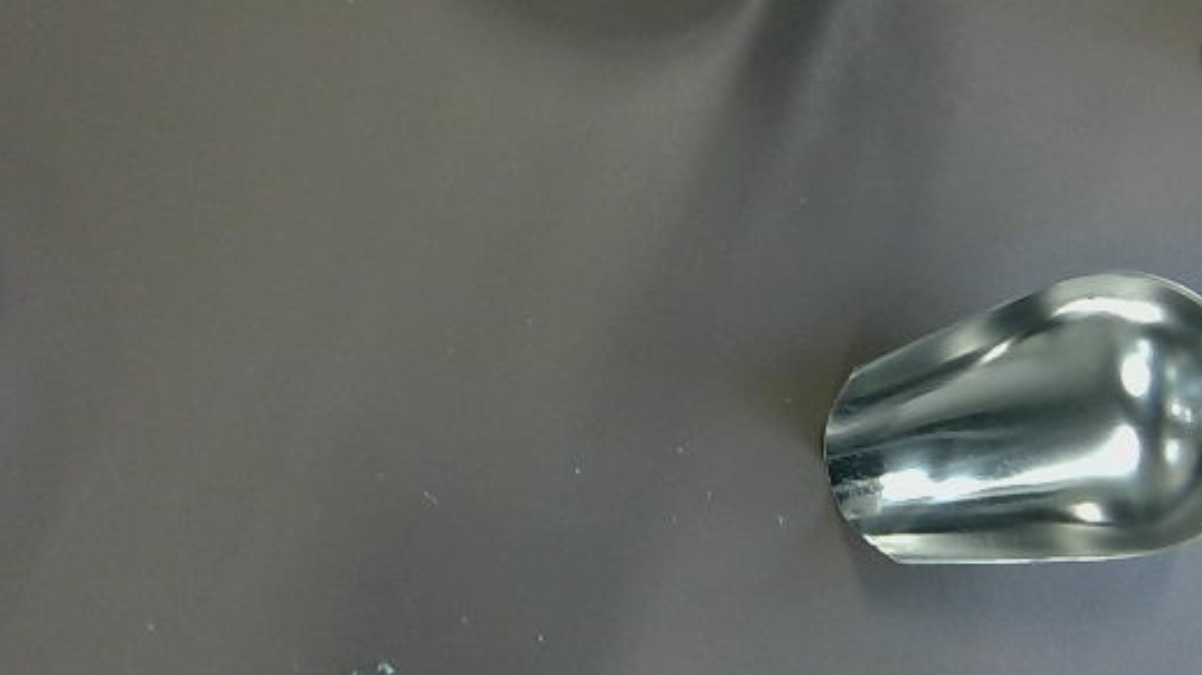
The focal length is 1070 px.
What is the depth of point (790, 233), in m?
0.408
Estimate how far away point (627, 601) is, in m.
0.371
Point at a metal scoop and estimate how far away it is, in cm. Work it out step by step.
Position in the image: (1084, 421)
Opposite edges: (1146, 274), (1157, 549)
Span in pixels = sqrt((1157 - 1146)**2 + (549 - 274)**2) = 275 px
True span ~ 9.5 cm
Depth = focal length * true span / span in pixels = 1070 * 9.5 / 275 = 37.0 cm
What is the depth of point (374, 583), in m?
0.365
